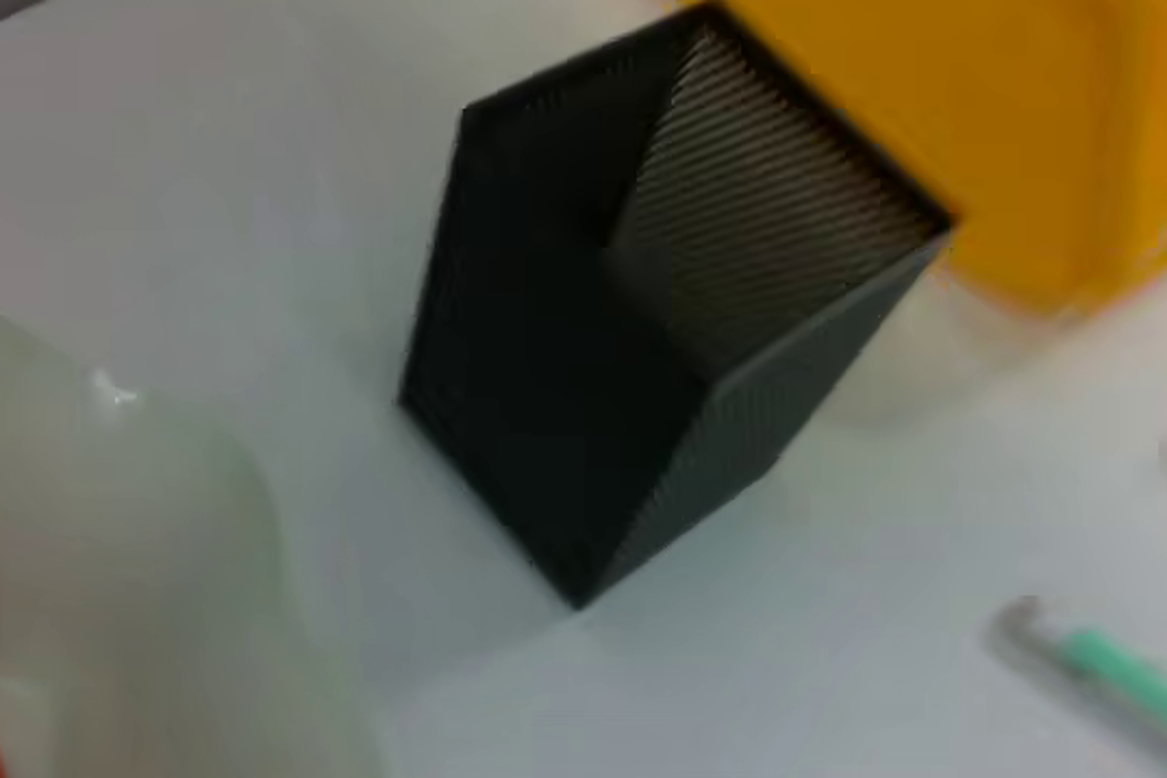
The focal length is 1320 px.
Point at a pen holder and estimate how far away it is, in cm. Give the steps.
Position in the image: (674, 244)
Edges: (454, 461), (807, 89)
Size in the image = √((807 − 454)² + (461 − 89)²) = 513 px
Actual size ≈ 12.1 cm
Distance = focal length × actual size ÷ size in the image = 1320 × 12.1 ÷ 513 = 31.1 cm
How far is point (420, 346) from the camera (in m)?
0.314
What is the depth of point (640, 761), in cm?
30.9
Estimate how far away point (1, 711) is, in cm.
28.0
